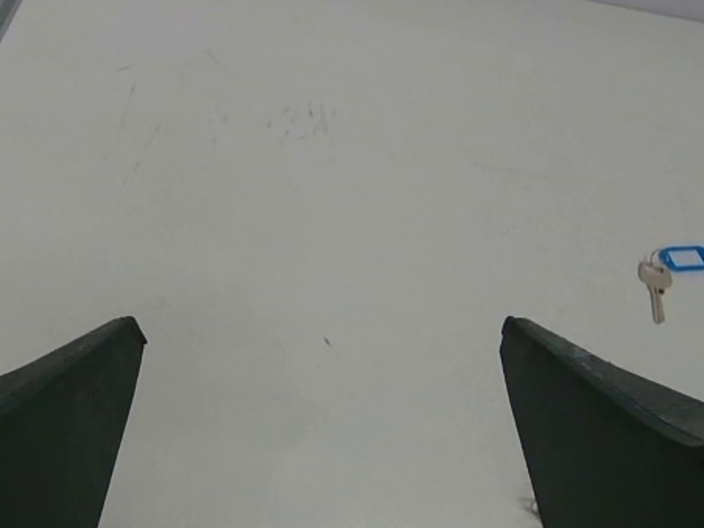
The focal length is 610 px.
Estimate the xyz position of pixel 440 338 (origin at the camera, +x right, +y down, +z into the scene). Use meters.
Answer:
(0.060, 0.051, 0.424)

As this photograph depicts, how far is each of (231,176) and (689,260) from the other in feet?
1.209

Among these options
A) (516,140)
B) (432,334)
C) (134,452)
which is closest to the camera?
(134,452)

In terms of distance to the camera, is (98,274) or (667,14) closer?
(98,274)

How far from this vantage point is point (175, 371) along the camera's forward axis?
38.0 centimetres

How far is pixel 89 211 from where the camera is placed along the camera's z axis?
42.7cm

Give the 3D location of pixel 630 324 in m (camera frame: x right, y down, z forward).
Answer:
(0.204, 0.045, 0.457)

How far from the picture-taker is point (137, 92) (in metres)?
0.489

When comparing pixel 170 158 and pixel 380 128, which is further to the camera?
pixel 380 128

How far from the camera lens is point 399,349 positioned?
1.360 ft

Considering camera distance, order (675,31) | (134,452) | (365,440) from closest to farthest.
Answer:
(134,452) < (365,440) < (675,31)

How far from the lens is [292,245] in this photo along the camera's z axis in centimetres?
44.1

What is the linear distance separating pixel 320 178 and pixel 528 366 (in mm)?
360

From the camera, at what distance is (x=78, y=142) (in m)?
0.455

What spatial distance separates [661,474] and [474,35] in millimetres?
576

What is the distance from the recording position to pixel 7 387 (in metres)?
0.095

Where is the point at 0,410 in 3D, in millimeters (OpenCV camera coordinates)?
(-51, 21, 85)

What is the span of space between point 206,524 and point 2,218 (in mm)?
251

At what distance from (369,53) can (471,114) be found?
0.109 metres

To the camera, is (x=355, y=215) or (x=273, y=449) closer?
(x=273, y=449)

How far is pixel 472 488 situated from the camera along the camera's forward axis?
377 millimetres

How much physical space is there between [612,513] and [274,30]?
53.4 cm

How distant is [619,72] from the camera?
1.977 feet
